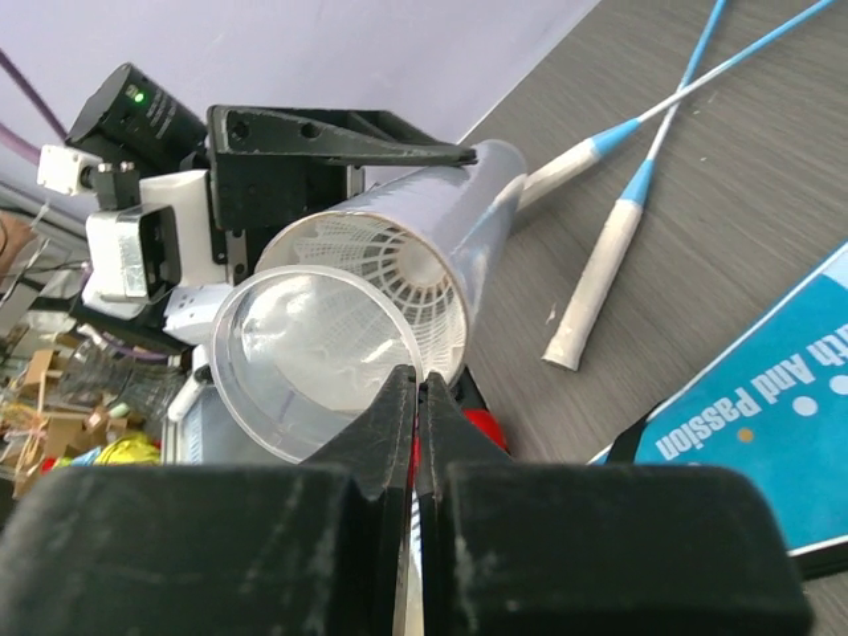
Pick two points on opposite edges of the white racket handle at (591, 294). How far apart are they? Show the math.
True span ~ 15.7 cm
Edge pixels: (559, 364), (634, 203)
Span in the image = sqrt((634 - 559)**2 + (364 - 203)**2) = 178 px
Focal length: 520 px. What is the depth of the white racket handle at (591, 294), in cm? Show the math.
Distance from the camera = focal length * true span / span in the image = 520 * 15.7 / 178 = 45.9 cm
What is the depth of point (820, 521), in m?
0.290
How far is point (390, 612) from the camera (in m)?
0.071
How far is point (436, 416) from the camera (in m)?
0.103
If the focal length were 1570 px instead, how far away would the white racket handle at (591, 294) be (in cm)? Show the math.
Distance from the camera = focal length * true span / span in the image = 1570 * 15.7 / 178 = 138.5 cm
